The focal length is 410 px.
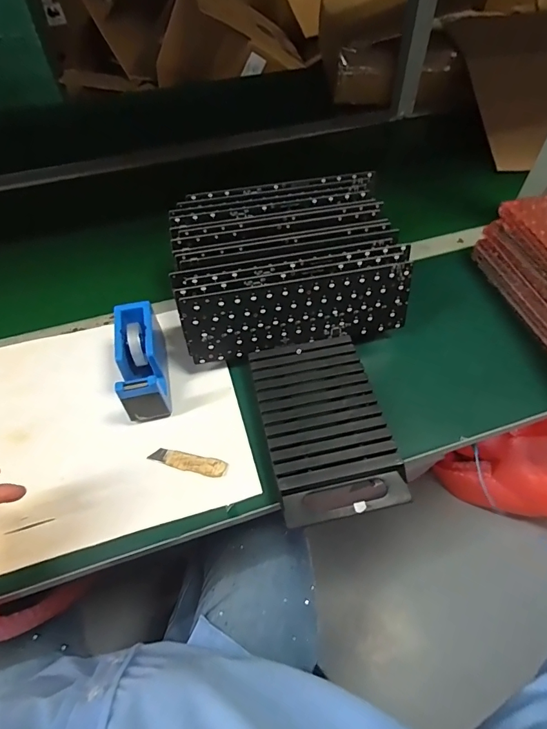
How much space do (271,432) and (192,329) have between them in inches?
6.08

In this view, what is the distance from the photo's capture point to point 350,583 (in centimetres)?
103.3

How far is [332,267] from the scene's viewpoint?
1.638 feet

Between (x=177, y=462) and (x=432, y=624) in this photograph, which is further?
(x=432, y=624)

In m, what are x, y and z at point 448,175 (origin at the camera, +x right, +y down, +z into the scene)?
(0.361, -0.389, 0.851)

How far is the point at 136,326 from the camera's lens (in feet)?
1.60

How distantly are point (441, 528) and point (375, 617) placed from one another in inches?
11.21

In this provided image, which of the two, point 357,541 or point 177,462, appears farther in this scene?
point 357,541

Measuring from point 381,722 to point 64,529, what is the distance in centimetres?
34.5

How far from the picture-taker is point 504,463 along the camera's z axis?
110.4cm

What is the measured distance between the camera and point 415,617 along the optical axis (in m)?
1.04

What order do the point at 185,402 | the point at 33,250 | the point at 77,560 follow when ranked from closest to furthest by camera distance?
the point at 77,560, the point at 185,402, the point at 33,250

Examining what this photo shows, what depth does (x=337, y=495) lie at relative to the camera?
0.43 meters

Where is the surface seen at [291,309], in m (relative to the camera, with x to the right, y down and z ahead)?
(0.022, -0.067, 0.503)

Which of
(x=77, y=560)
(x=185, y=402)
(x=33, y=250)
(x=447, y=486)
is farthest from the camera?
(x=447, y=486)

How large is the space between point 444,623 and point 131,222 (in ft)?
4.06

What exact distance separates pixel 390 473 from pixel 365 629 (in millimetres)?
780

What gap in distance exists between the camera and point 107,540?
1.379 feet

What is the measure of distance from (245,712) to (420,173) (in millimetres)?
942

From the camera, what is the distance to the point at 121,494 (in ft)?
1.47

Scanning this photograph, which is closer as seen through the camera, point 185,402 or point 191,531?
point 191,531

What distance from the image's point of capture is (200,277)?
49.1 centimetres

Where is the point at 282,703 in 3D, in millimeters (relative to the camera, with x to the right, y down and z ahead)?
(6, 209, 254)
